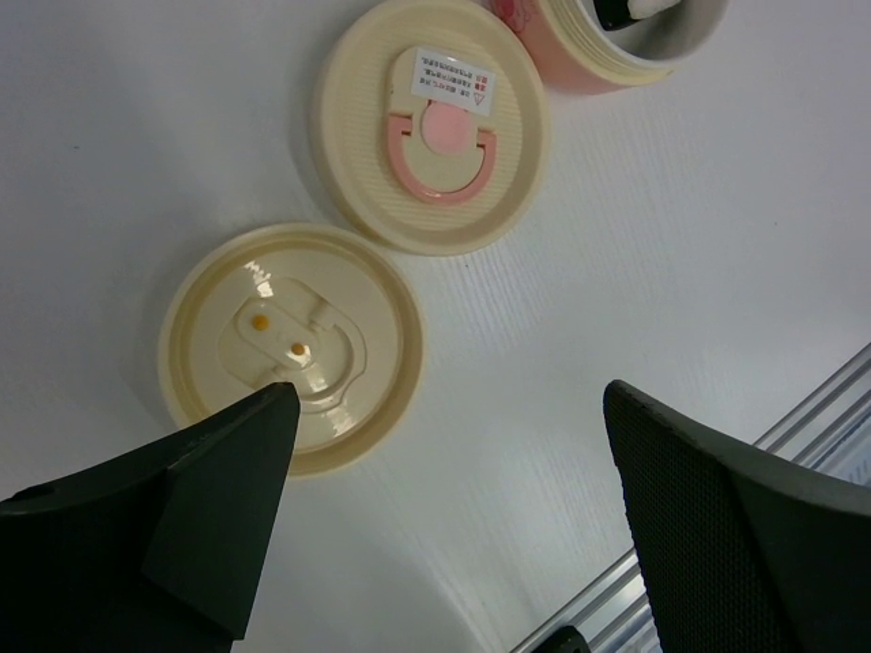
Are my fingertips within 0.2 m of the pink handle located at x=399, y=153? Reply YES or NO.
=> YES.
